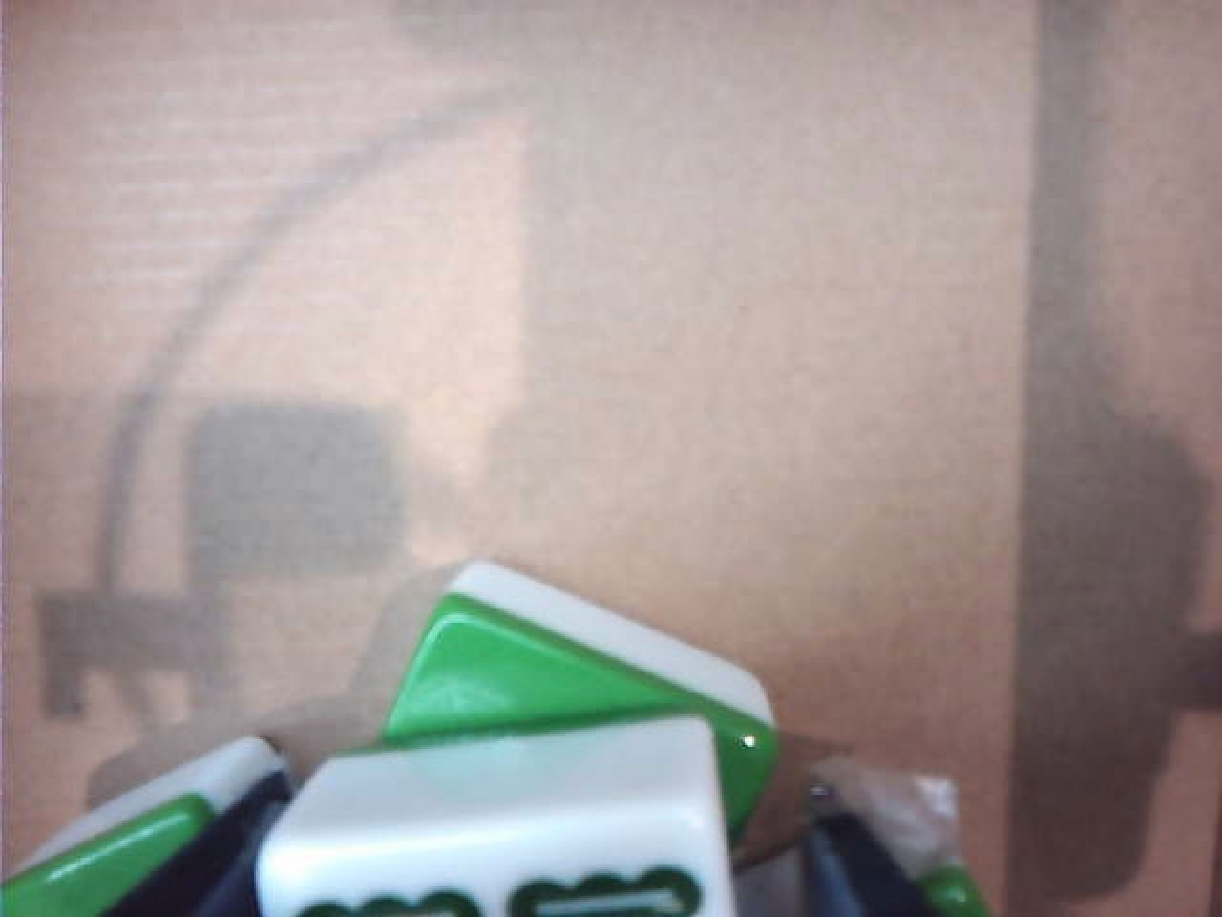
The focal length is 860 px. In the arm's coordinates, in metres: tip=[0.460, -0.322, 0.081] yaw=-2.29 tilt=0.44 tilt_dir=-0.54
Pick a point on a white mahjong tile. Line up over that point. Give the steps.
White mahjong tile: at (501, 824)
Spot straight below the gripper: (542, 808)
Gap right in the image ≈ -0.001 m
Gap up in the image ≈ 0.007 m
Image right, in the arm's axes = (cos(yaw), sin(yaw)) = (cos(-2.29), sin(-2.29)) = (-0.659, -0.752)
Image up, in the arm's axes = (-sin(yaw), cos(yaw)) = (0.752, -0.659)
Move = gap right × image right + gap up × image up = -0.001 × (-0.659, -0.752) + 0.007 × (0.752, -0.659) = (0.006, -0.004) m
Goal = tip + move = (0.460, -0.322) + (0.006, -0.004) = (0.466, -0.326) m
Distance to move = √(0.006² + (-0.004)²) = 0.007 m
Lined up already (within 0.02 m)? 0.007 < 0.02, so yes
